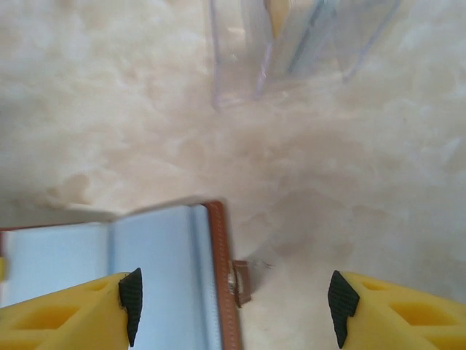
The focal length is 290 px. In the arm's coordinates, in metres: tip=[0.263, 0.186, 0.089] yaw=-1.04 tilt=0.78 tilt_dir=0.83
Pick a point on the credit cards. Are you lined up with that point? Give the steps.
Credit cards: at (279, 13)
Going straight down, the gripper lands at: (272, 275)
Error right in the image ~ 0.018 m
Error up in the image ~ 0.130 m
Image right, in the arm's axes = (cos(yaw), sin(yaw)) = (cos(-1.04), sin(-1.04)) = (0.506, -0.862)
Image up, in the arm's axes = (-sin(yaw), cos(yaw)) = (0.862, 0.506)
Move = error right * image right + error up * image up = 0.018 * (0.506, -0.862) + 0.130 * (0.862, 0.506) = (0.121, 0.050) m
Goal = tip + move = (0.263, 0.186) + (0.121, 0.050) = (0.384, 0.236) m
Distance to move = sqrt(0.121**2 + 0.050**2) = 0.131 m
Lined up (within 0.02 m)? 0.131 >= 0.02, so no
